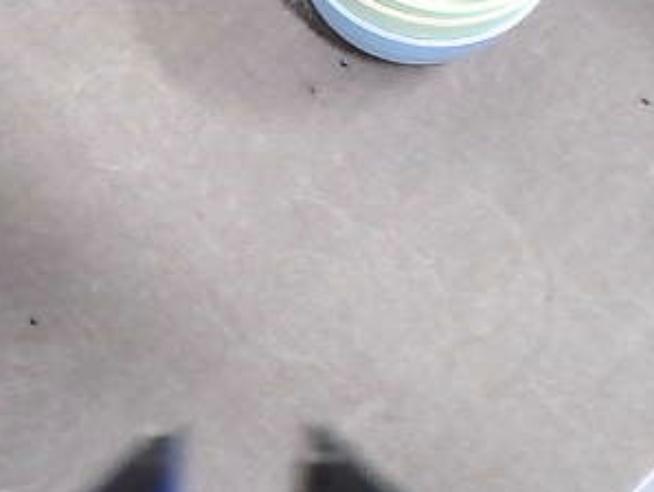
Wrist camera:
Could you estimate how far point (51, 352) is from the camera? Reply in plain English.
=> The range from the camera to point (51, 352) is 0.470 m.
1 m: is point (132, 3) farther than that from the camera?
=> No.
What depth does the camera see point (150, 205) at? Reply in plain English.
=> From the viewpoint of this photo, point (150, 205) is 0.506 m away.
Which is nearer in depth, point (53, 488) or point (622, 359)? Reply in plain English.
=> From the camera's viewpoint, the closer of point (53, 488) and point (622, 359) is point (53, 488).
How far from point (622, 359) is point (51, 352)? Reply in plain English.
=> In the real scene, point (51, 352) and point (622, 359) are separated by 0.283 m, point to point.
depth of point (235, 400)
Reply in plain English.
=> Measured from the camera, point (235, 400) is 0.476 m away.
